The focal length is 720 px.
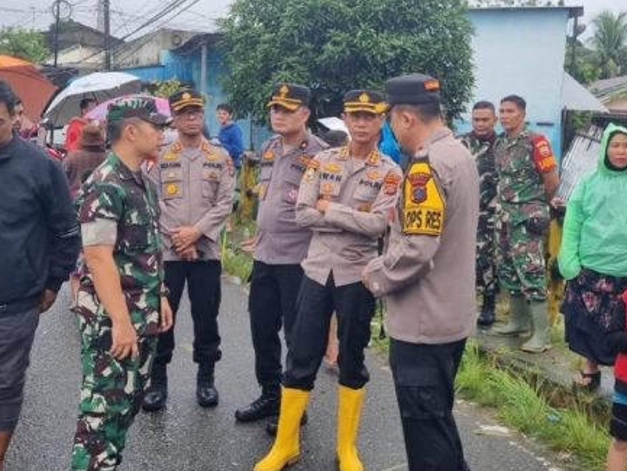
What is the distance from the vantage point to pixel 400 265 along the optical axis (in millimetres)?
2686

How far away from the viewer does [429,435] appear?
9.03ft

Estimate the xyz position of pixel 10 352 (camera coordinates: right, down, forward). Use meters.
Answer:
(-1.26, 0.48, 3.23)

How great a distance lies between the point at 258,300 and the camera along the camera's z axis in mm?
4138

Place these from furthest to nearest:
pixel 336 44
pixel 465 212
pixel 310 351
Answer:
1. pixel 336 44
2. pixel 310 351
3. pixel 465 212

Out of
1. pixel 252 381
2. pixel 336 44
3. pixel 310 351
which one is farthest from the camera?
pixel 336 44

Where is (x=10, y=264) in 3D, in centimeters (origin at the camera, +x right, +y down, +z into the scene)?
(-123, 11, 313)

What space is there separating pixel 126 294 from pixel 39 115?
15.3 ft

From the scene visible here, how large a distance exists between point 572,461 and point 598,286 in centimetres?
91

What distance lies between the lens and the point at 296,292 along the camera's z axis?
158 inches

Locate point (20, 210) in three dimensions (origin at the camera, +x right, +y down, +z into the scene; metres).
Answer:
(-1.21, -0.11, 3.15)

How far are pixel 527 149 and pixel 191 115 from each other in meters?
2.35

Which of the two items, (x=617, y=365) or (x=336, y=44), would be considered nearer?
(x=617, y=365)

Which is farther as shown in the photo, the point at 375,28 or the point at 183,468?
the point at 375,28

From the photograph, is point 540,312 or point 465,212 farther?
point 540,312

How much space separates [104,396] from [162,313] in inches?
16.1

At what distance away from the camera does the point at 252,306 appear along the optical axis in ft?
13.7

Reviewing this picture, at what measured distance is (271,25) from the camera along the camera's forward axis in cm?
1390

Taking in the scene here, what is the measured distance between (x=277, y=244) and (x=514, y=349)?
205 cm

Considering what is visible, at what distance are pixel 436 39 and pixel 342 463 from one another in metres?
11.4

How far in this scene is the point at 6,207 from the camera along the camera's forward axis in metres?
3.12

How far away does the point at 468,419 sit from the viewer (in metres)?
4.24

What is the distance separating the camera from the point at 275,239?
3.99 meters
